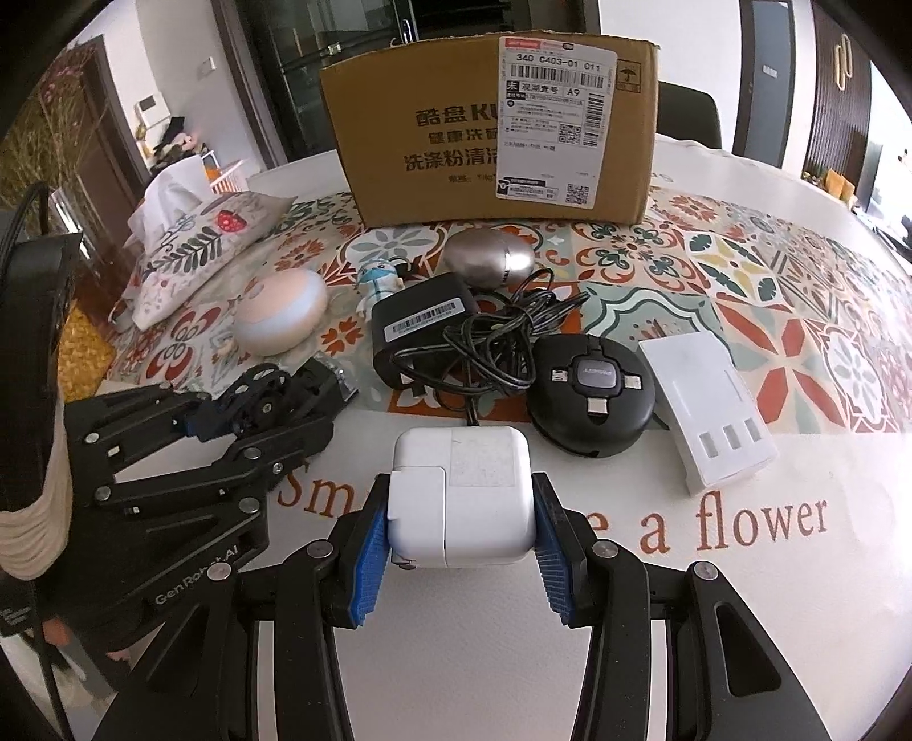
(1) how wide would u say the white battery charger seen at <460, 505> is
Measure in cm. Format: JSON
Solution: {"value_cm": 4.2}
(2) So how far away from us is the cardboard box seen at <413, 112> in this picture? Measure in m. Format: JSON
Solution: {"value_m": 0.183}
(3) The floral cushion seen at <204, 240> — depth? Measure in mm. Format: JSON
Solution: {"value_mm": 272}
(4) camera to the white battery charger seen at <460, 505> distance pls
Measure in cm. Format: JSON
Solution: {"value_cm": 9.8}
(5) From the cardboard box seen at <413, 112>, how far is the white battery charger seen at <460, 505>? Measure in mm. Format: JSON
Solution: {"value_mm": 243}
